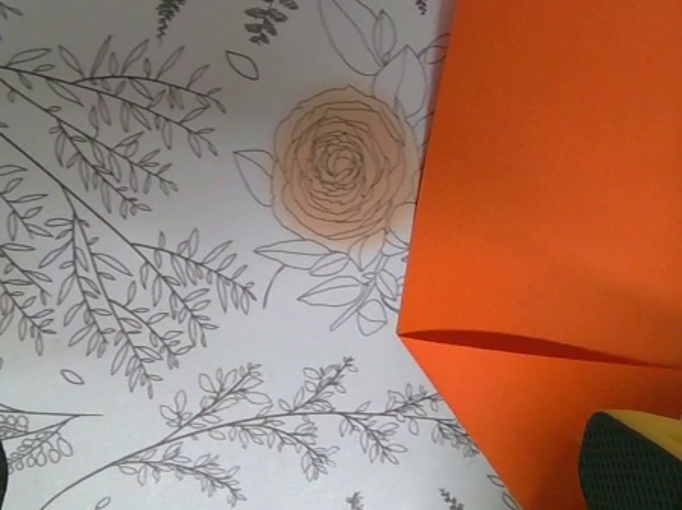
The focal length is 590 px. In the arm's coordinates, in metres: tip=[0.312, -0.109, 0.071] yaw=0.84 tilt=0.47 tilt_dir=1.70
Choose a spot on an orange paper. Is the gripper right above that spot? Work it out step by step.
Orange paper: pixel (593, 125)
Going straight down, the gripper lands at: (216, 340)
Gap right in the picture ≈ 0.106 m
Gap up in the picture ≈ 0.053 m
Picture right, in the arm's axes = (cos(yaw), sin(yaw)) = (cos(0.84), sin(0.84)) = (0.667, 0.745)
Picture up, in the arm's axes = (-sin(yaw), cos(yaw)) = (-0.745, 0.667)
Move = gap right × picture right + gap up × picture up = 0.106 × (0.667, 0.745) + 0.053 × (-0.745, 0.667) = (0.031, 0.114) m
Goal = tip + move = (0.312, -0.109) + (0.031, 0.114) = (0.343, 0.005) m
Length of the move = √(0.031² + 0.114²) = 0.118 m
Lined up (within 0.02 m)? 0.118 ≥ 0.02, so no
